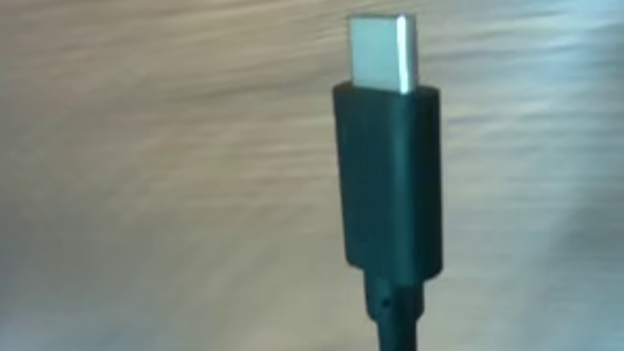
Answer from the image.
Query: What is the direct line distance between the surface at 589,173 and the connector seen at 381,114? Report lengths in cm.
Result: About 11.3 cm.
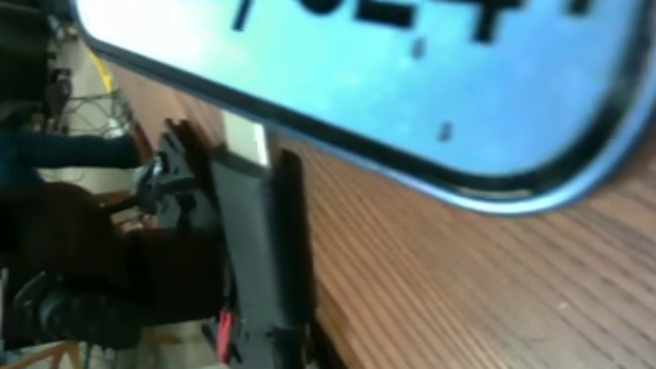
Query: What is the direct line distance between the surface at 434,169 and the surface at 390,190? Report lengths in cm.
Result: About 26.6 cm.
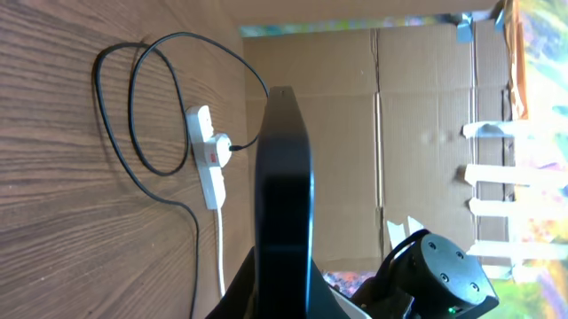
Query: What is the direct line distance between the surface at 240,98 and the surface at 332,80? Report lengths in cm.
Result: About 31.5 cm.
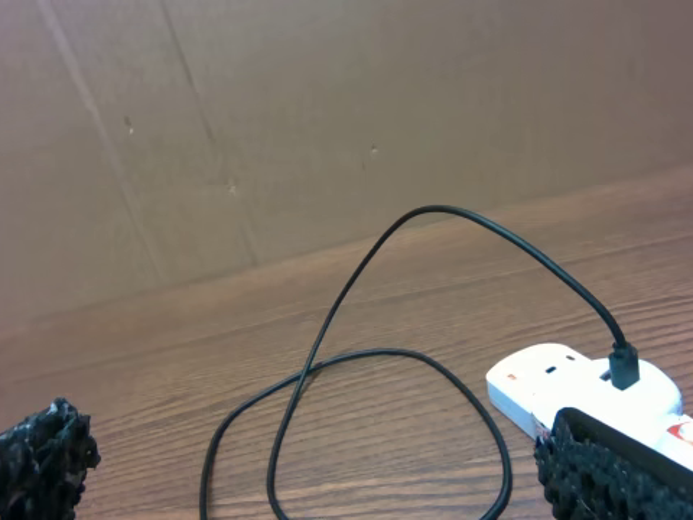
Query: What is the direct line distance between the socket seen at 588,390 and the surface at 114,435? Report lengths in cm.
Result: About 37.6 cm.
